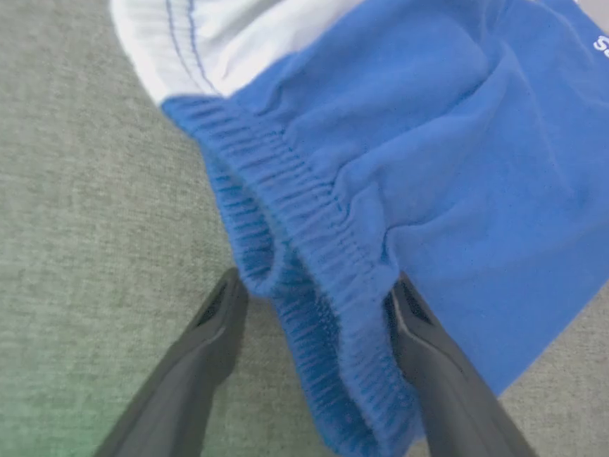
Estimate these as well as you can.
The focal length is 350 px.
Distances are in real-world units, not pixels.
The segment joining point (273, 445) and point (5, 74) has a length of 13 cm.
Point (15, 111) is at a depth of 10 cm.
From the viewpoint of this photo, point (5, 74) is 10 cm away.
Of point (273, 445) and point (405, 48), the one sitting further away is point (405, 48).
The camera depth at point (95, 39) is 11 cm.
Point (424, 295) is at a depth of 11 cm.
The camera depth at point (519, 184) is 13 cm.
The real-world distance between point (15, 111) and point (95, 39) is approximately 3 cm.
